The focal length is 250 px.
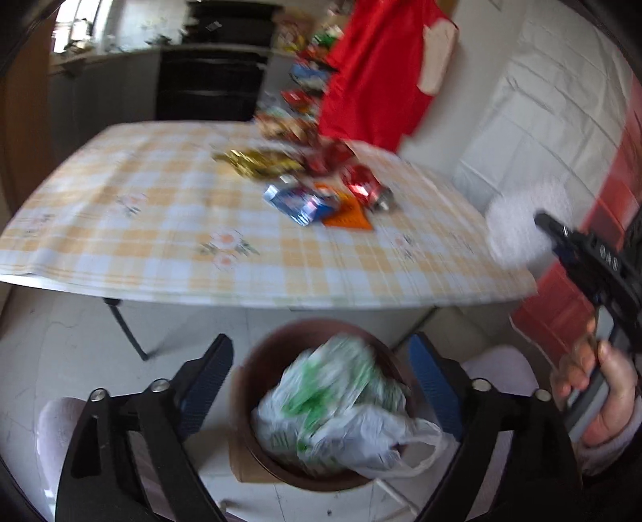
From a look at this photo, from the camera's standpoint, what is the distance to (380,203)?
0.420 m

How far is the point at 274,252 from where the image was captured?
0.294 m

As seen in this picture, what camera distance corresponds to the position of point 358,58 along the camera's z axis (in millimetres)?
513

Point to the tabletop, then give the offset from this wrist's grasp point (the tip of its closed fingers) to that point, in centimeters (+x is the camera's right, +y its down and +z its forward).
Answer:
(169, 225), offset (-19.2, -8.8, 14.1)

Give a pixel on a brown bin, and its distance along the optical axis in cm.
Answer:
[261,361], 32.2 cm

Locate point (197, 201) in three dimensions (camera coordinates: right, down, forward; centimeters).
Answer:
(-17.7, -9.5, 31.9)

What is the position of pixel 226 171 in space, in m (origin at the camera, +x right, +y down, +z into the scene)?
(-0.164, -0.169, 0.393)

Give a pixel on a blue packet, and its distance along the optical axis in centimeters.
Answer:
(299,203), 35.5 centimeters

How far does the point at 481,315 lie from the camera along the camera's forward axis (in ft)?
3.233

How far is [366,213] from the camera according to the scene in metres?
0.422

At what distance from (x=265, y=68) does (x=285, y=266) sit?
195.9cm

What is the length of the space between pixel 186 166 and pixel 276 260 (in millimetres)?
273

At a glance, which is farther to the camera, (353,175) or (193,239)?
(353,175)

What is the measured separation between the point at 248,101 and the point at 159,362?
193.8cm

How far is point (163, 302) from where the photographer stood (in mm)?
213

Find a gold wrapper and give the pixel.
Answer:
(257, 161)

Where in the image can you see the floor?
(48,345)

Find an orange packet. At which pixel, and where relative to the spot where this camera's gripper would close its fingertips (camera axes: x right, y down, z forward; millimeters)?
(348, 213), offset (46, -119, 252)

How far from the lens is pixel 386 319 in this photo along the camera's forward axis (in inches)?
36.68

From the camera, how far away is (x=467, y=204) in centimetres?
69.2

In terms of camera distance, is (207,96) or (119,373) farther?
(207,96)

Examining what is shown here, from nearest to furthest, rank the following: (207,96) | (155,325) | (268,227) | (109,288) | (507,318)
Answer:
(109,288)
(268,227)
(155,325)
(507,318)
(207,96)

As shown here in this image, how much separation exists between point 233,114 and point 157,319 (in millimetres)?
1767
